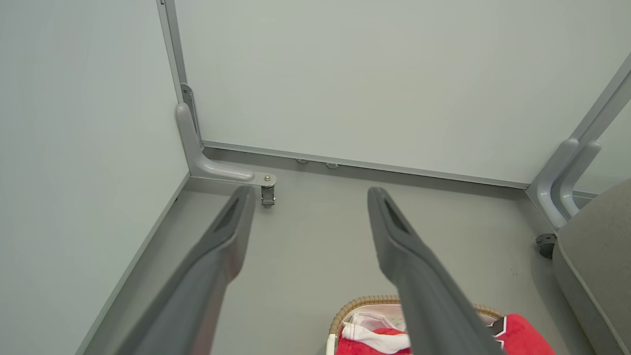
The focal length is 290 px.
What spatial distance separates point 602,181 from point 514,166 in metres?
0.27

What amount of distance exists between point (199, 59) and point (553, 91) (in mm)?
788

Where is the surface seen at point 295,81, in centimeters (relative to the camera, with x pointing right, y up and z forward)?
(-4.4, 21.7, 63.8)

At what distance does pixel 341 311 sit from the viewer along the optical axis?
393 millimetres

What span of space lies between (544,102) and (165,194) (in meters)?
0.86

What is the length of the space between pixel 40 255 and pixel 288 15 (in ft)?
1.80

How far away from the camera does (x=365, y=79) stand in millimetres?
628

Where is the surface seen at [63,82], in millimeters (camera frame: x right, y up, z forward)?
(-276, 104, 288)

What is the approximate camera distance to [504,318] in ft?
1.33

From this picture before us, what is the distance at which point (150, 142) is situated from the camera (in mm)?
482

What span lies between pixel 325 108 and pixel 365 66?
12.9 centimetres

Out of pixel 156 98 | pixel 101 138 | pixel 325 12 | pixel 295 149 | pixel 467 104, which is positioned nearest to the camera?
pixel 101 138

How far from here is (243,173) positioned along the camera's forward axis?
67.2 cm

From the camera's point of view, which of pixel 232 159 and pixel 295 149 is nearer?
pixel 295 149

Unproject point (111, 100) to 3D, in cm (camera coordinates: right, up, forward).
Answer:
(-27.9, 10.6, 36.9)

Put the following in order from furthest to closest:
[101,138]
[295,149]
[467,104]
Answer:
[295,149], [467,104], [101,138]

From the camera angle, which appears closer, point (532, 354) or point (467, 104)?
point (532, 354)

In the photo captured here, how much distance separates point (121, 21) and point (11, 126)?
209 millimetres

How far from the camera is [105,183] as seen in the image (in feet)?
1.24

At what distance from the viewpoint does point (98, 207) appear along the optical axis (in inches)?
14.56

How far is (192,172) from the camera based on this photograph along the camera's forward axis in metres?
0.65

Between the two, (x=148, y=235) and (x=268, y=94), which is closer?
(x=148, y=235)

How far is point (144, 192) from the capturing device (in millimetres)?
481
